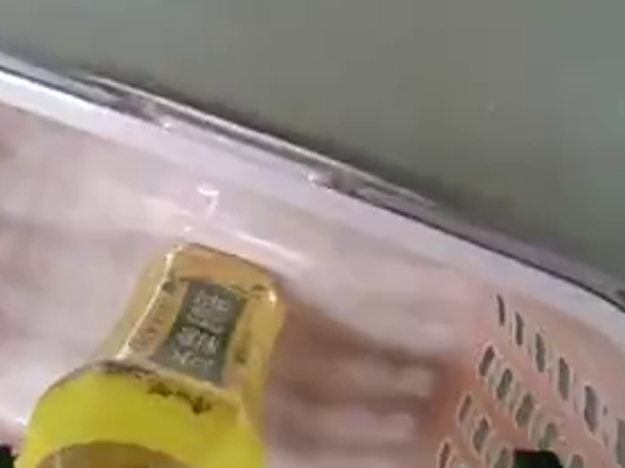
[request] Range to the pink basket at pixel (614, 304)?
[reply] 0.212 meters.
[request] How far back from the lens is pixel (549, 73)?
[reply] 0.367 meters.
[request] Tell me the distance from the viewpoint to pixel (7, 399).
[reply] 0.385 meters.
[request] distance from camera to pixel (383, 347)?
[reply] 0.386 meters.
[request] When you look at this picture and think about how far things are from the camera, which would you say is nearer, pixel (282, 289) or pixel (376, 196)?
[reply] Pixel (376, 196).
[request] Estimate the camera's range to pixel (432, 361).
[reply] 0.387 meters.
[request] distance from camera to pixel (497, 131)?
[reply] 0.372 meters.
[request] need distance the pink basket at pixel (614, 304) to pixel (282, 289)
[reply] 0.189 meters.
